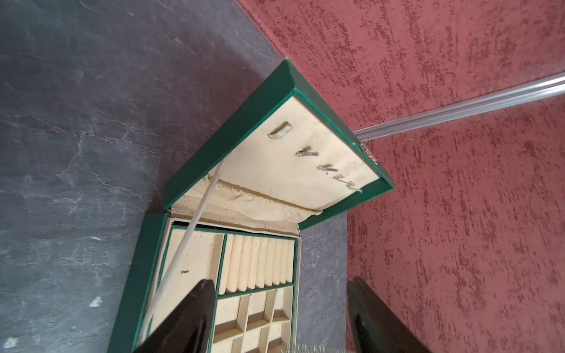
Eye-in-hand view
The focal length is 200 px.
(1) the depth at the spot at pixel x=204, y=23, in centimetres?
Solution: 31.8 cm.
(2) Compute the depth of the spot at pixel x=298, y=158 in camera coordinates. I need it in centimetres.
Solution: 20.4 cm.
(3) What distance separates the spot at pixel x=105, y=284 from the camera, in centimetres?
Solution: 19.4 cm.
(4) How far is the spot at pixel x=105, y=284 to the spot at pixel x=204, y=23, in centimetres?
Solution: 35.5 cm.
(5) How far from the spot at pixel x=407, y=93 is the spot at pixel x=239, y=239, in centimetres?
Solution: 62.2 cm.
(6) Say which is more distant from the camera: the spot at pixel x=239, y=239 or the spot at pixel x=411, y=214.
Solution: The spot at pixel x=411, y=214.
